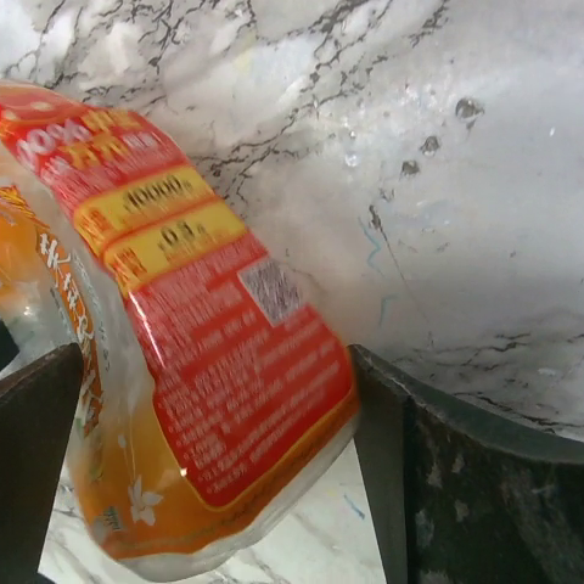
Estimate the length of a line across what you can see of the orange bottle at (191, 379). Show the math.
True size ≈ 12.1 cm
Endpoints: (69, 99), (260, 537)
Size in the image = √((260 − 69)² + (537 − 99)²) = 478 px
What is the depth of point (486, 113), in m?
0.11
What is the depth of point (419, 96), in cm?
11.9
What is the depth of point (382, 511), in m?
0.11
